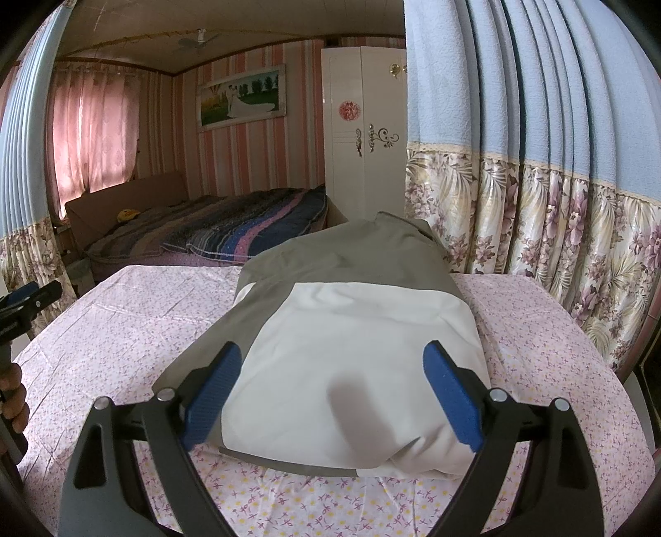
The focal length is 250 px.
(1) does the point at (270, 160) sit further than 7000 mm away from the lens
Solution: No
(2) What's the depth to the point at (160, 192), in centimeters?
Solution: Roughly 269.7 cm from the viewpoint.
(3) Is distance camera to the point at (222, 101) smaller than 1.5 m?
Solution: No
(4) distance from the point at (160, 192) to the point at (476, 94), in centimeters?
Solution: Close to 354.2 cm.
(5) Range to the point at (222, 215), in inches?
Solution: Roughly 76.5 in from the viewpoint.
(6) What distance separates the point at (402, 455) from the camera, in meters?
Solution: It's about 0.119 m away.
